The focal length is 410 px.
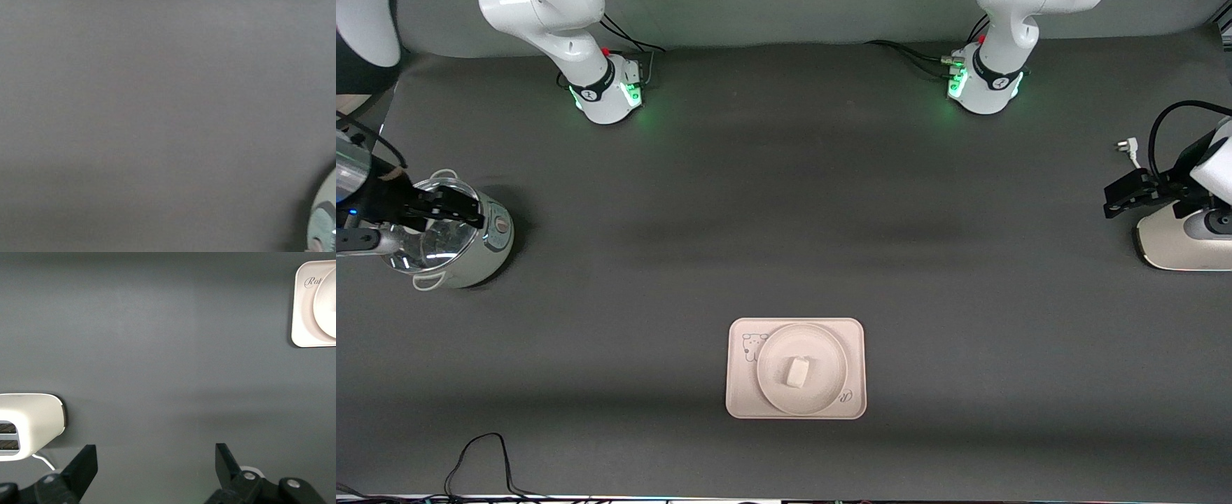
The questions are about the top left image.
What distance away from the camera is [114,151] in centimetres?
57.5

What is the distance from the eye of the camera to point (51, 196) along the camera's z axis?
587 mm

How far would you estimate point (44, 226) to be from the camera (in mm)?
595

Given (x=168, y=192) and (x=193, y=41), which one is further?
(x=168, y=192)

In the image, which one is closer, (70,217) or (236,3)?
(236,3)

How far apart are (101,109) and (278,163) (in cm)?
25.7

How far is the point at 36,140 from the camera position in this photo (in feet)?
1.88

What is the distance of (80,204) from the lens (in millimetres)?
589

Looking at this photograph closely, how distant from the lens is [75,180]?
0.58 metres

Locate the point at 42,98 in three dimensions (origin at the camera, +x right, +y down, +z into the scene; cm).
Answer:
(-17.3, -3.8, 56.4)

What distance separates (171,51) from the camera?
55.3cm

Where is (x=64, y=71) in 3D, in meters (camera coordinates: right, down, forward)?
(-0.141, -0.073, 0.558)

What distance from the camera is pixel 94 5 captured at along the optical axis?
1.783ft

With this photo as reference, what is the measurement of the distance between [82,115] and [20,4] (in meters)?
0.17

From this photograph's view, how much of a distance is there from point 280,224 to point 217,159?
136 millimetres

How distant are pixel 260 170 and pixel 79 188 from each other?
25.8 centimetres

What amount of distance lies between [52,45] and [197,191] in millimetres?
284

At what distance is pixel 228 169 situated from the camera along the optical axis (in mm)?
580

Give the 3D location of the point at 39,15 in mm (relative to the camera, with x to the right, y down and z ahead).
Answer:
(-170, -146, 546)

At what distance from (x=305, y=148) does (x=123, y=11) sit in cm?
31.1
